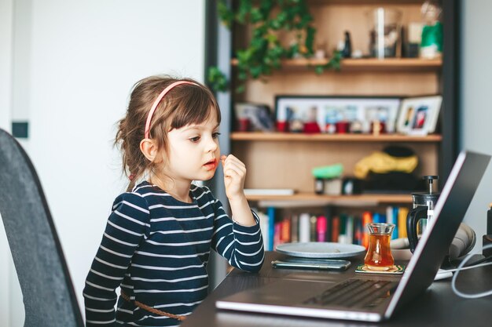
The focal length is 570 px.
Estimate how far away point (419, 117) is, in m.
3.131
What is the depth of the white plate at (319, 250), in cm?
140.2
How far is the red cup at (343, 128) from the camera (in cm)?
318.4
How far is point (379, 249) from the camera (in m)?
1.215
